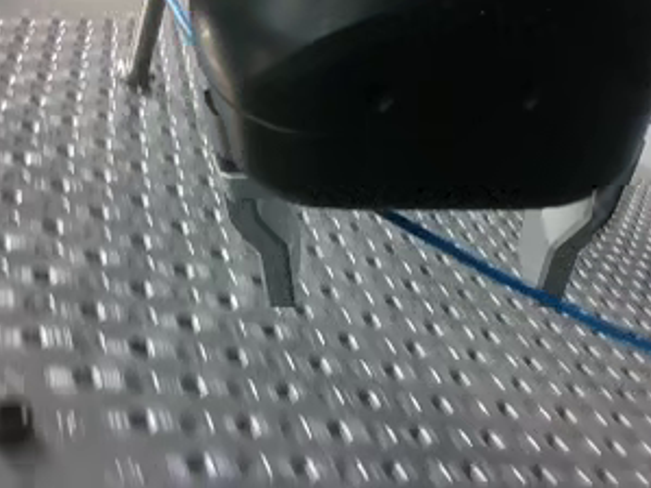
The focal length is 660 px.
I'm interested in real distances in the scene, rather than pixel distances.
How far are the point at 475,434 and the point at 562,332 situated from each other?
0.341 ft

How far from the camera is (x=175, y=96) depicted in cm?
36.2

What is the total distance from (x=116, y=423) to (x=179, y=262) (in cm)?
7.8

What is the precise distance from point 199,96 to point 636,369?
0.266 metres

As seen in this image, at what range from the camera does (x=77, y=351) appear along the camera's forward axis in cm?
18.6

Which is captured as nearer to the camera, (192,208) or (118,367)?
(118,367)

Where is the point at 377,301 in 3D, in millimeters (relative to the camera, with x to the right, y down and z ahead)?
(21, 23, 263)

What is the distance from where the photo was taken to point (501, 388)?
24.4cm

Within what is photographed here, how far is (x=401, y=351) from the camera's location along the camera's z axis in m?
0.240

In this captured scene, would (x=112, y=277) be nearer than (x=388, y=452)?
No

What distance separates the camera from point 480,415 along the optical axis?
22.7 cm

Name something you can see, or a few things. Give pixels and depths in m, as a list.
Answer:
- upright post [144,42]: 0.347 m

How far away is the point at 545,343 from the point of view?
28.6cm

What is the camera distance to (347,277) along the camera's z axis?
0.888 ft

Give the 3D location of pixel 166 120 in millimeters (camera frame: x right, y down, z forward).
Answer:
(-78, -61, 333)

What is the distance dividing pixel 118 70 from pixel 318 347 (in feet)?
0.709

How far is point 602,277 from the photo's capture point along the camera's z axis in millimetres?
372

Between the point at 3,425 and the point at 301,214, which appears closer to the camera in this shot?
the point at 3,425
